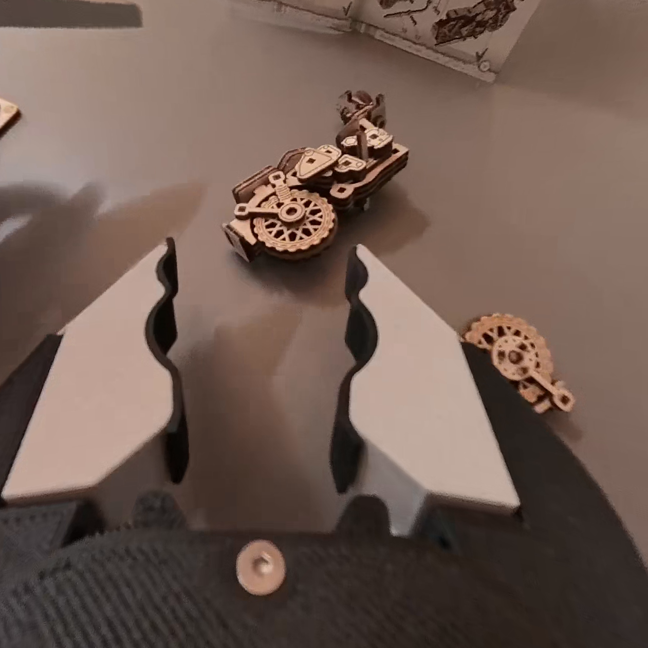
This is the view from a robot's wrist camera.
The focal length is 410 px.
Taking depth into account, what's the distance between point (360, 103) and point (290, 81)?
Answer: approximately 2 in
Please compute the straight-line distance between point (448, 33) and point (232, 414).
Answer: approximately 9 in
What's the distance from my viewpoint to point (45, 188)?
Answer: approximately 7 in
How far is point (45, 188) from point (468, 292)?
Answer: approximately 8 in
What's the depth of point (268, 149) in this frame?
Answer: approximately 8 in
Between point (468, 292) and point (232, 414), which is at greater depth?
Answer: point (468, 292)
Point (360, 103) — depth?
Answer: approximately 8 in
